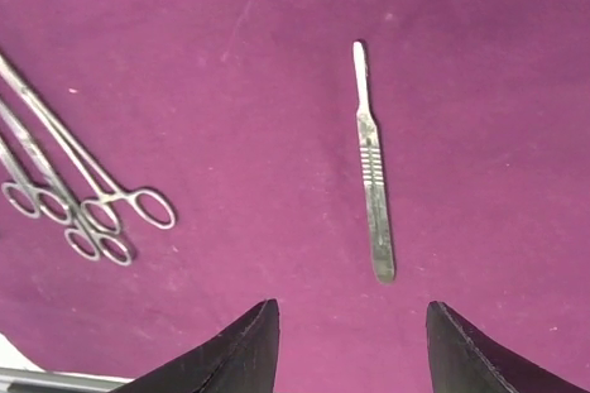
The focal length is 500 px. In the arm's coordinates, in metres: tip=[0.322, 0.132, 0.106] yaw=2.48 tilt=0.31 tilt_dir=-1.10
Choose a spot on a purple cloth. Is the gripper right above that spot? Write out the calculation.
Purple cloth: pixel (561, 86)
Where the gripper would land: (413, 153)
Error right in the image ≈ 0.052 m
Error up in the image ≈ 0.037 m
Image right, in the arm's axes = (cos(yaw), sin(yaw)) = (cos(2.48), sin(2.48)) = (-0.789, 0.614)
Image up, in the arm's axes = (-sin(yaw), cos(yaw)) = (-0.614, -0.789)
Move = error right × image right + error up × image up = 0.052 × (-0.789, 0.614) + 0.037 × (-0.614, -0.789) = (-0.064, 0.003) m
New position = tip + move = (0.322, 0.132) + (-0.064, 0.003) = (0.258, 0.135) m
Length of the move = √((-0.064)² + 0.003²) = 0.064 m
Lined up (within 0.02 m)? 0.064 ≥ 0.02, so no
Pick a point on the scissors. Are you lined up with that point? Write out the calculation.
Scissors: pixel (97, 210)
Where the gripper would land: (413, 153)
Error right in the image ≈ -0.193 m
Error up in the image ≈ -0.074 m
Image right, in the arm's axes = (cos(yaw), sin(yaw)) = (cos(2.48), sin(2.48)) = (-0.789, 0.614)
Image up, in the arm's axes = (-sin(yaw), cos(yaw)) = (-0.614, -0.789)
Move = error right × image right + error up × image up = -0.193 × (-0.789, 0.614) + (-0.074) × (-0.614, -0.789) = (0.198, -0.060) m
New position = tip + move = (0.322, 0.132) + (0.198, -0.060) = (0.520, 0.072) m
Length of the move = √(0.198² + (-0.060)²) = 0.207 m
Lined up (within 0.02 m)? 0.207 ≥ 0.02, so no
